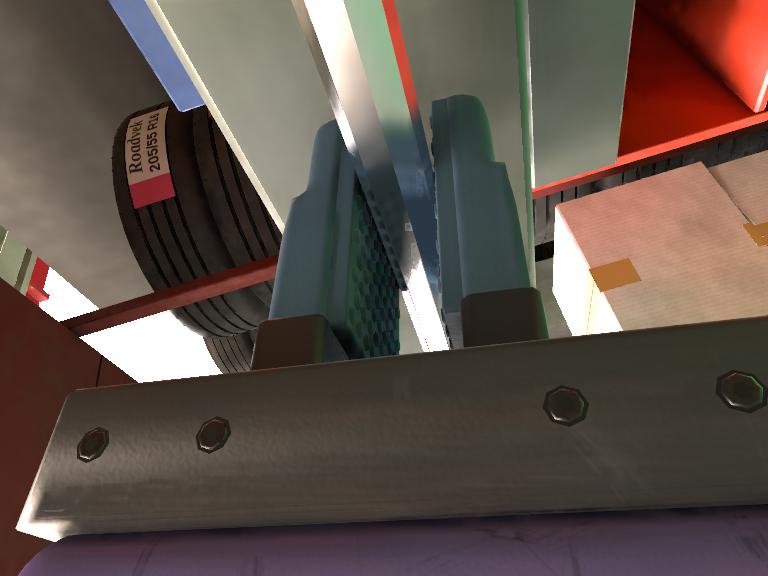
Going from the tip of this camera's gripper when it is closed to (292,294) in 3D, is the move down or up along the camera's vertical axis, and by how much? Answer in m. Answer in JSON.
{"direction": "down", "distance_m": 0.028}

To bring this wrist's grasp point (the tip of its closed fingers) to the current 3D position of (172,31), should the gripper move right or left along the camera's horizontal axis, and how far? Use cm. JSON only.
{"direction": "left", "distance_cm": 5.1}

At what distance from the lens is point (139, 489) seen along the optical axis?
0.224 ft

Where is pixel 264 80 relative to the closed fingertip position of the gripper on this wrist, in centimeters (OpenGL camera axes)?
(-3.4, 2.1, 0.3)

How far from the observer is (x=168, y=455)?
0.070 m

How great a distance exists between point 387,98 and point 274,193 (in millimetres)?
73

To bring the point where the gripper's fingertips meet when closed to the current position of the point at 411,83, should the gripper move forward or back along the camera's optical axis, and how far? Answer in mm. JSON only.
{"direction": "back", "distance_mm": 40}

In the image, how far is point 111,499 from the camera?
0.224ft

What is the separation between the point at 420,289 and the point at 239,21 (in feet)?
0.223

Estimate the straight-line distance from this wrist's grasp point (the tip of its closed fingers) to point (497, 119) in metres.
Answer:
0.033

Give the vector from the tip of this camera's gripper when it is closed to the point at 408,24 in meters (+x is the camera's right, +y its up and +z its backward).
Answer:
(-0.001, 0.031, 0.007)

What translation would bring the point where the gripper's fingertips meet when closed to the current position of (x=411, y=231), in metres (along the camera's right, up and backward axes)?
(-0.001, -0.016, 0.022)

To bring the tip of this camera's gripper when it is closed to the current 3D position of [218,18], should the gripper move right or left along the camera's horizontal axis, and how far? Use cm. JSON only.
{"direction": "left", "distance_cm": 4.1}

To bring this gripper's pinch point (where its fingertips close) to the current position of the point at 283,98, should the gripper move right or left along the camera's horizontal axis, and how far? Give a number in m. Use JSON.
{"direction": "left", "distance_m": 0.030}

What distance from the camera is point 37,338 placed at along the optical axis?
106.4 centimetres

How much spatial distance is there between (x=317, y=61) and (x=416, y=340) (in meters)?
0.150

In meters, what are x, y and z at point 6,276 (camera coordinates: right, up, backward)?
(-2.843, 0.087, -4.148)

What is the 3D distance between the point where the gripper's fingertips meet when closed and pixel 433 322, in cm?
3.6

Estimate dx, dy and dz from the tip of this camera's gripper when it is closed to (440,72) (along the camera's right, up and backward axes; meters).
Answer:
(0.007, 0.025, -0.003)

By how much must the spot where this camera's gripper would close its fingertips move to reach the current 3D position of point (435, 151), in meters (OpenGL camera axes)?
(0.003, -0.001, 0.026)
